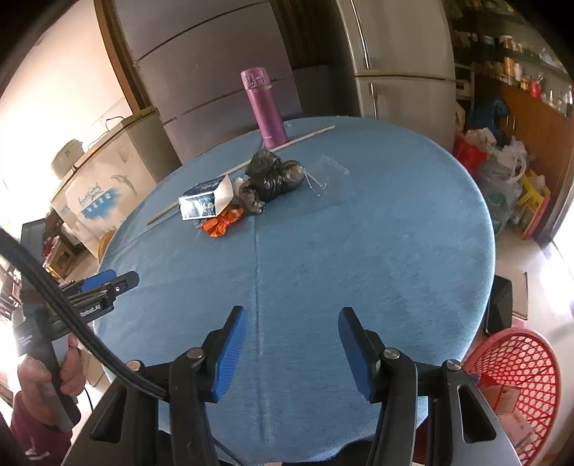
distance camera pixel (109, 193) Estimated at 0.949 m.
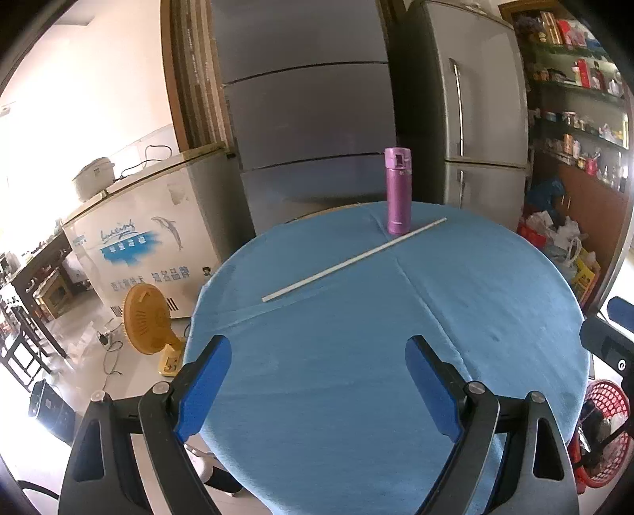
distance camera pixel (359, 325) Estimated at 0.381 m.
